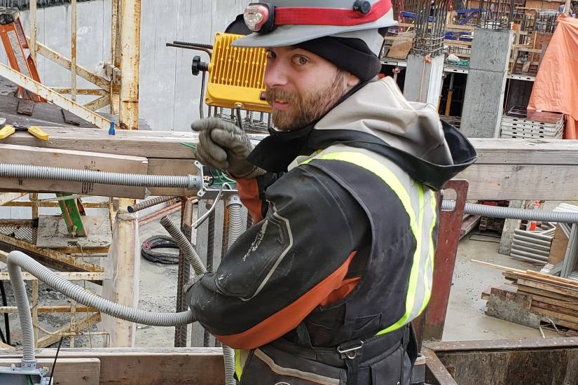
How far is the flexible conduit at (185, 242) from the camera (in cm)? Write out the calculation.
Endpoints: (163, 216), (203, 273)
True size: about 24.1 cm
Size in pixels = sqrt((203 - 163)^2 + (273 - 216)^2) = 70 px
Focal length: about 730 px
Depth = focal length * true size / size in pixels = 730 * 24.1 / 70 = 251.3 cm
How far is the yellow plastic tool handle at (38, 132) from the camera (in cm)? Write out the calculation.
Endpoints: (27, 127), (49, 140)
True size: about 9.2 cm
Size in pixels = sqrt((49 - 27)^2 + (140 - 127)^2) = 26 px
Depth = focal length * true size / size in pixels = 730 * 9.2 / 26 = 258.3 cm
